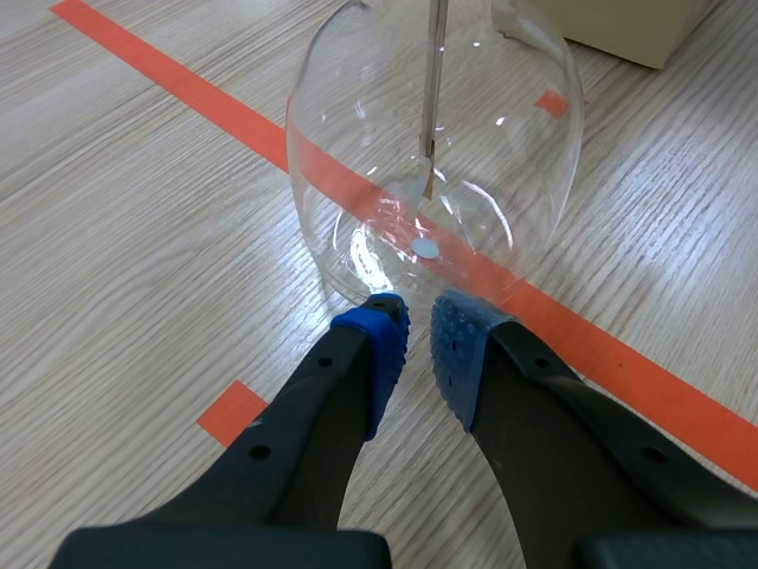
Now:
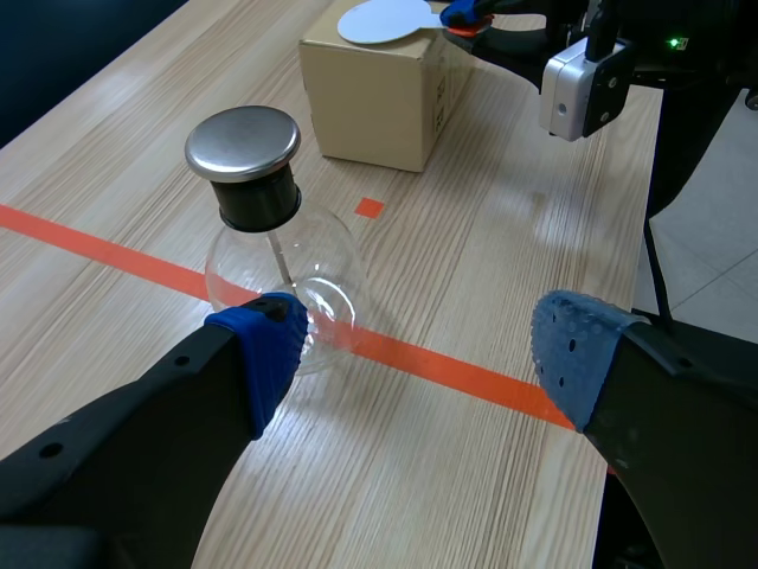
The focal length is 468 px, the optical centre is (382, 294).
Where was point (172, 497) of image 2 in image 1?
on the gripper
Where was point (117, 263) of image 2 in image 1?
[185, 95]
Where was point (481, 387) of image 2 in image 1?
[723, 445]
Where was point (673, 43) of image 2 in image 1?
out of view
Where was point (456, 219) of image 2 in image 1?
[709, 150]
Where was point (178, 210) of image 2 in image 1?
[284, 47]
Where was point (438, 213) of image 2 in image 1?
[679, 135]
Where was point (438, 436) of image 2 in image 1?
hidden
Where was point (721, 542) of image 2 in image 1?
on the gripper
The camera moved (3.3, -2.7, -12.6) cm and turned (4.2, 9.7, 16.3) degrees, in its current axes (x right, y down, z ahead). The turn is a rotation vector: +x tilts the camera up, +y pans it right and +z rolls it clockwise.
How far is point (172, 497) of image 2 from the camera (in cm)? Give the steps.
In image 1: it moves with the camera, so can't triangulate
Depth by eye ≈ 8.3 cm
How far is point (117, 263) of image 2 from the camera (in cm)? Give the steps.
In image 1: (185, 95)
Lens distortion: small
Corrected for the turn = (185, 95) rotated by (-4.2, -9.7, -16.3) degrees = (42, 195)
Shift in x = 42 - 117 = -75 px
Pixels from centre = 42 - 382 = -340 px
Depth = (focal length · move right - pixels from centre · move ahead) / shift = (468 · 3.3 - (-340) · (-12.6)) / (-75) = (1544.4 - 4284) / (-75) = -2739.6 / (-75) = 36.5 cm
